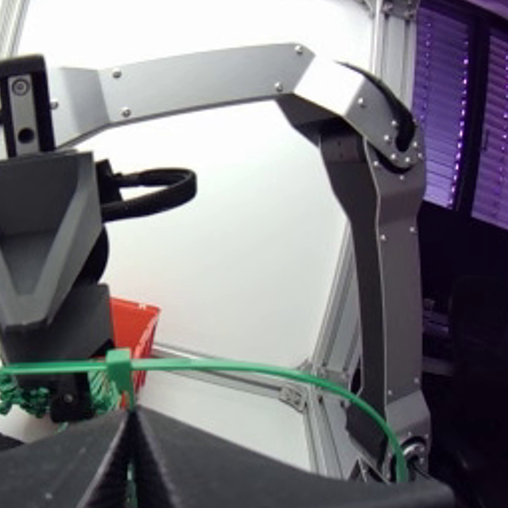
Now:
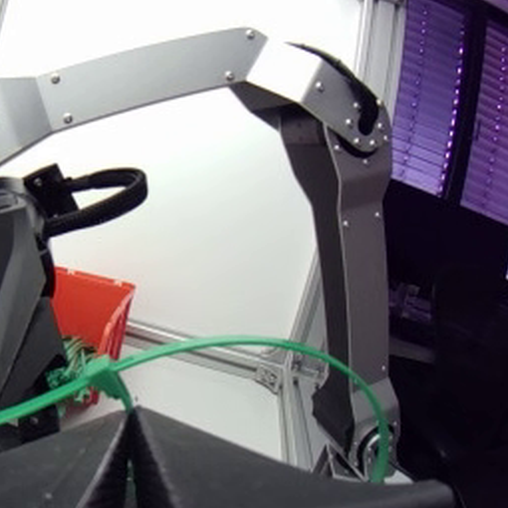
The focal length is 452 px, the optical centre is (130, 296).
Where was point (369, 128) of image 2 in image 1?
[406, 145]
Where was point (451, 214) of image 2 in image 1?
[463, 224]
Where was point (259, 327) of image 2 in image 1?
[280, 349]
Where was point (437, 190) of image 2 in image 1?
[447, 202]
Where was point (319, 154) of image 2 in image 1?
[359, 170]
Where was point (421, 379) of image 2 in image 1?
[441, 392]
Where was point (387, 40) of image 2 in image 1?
[399, 55]
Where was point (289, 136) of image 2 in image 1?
[329, 153]
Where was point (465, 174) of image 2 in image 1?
[475, 184]
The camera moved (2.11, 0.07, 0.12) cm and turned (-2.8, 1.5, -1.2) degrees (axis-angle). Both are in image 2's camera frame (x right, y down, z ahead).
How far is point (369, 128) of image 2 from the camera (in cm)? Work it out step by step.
Match in image 1: (406, 145)
Lens distortion: too large to triangulate
Estimated depth: about 24.9 cm
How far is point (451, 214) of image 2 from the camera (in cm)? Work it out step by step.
Match in image 1: (463, 224)
Lens distortion: too large to triangulate
Estimated depth: about 148.2 cm
